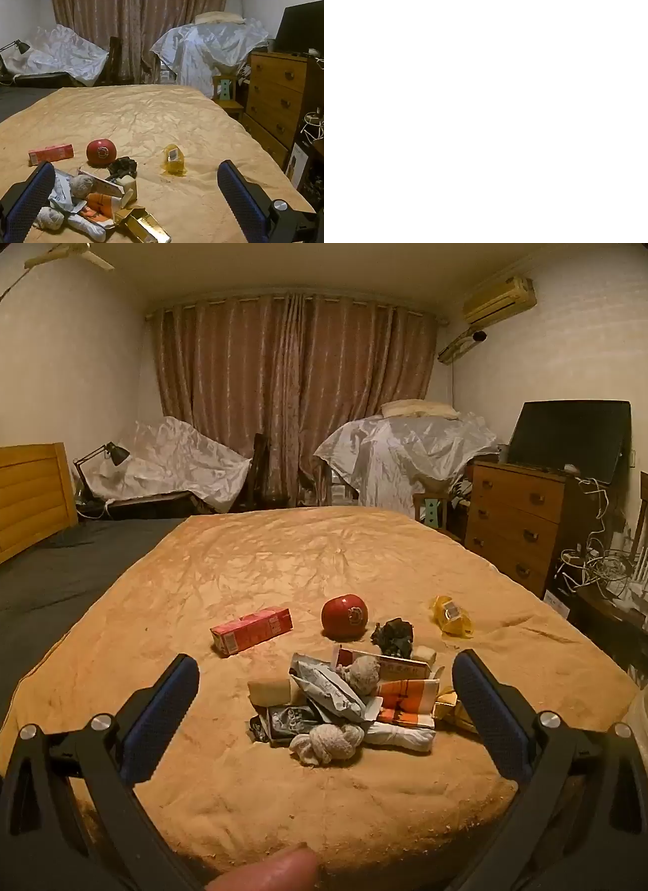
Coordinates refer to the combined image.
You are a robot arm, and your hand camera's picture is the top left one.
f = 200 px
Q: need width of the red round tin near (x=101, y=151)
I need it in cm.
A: approx. 8 cm
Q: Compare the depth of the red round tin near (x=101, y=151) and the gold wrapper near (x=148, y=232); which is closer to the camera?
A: the gold wrapper
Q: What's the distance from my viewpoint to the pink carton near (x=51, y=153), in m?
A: approx. 0.50 m
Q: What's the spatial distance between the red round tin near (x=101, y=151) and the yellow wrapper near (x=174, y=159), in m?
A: approx. 0.18 m
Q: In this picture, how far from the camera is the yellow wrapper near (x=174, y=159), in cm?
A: approx. 47 cm
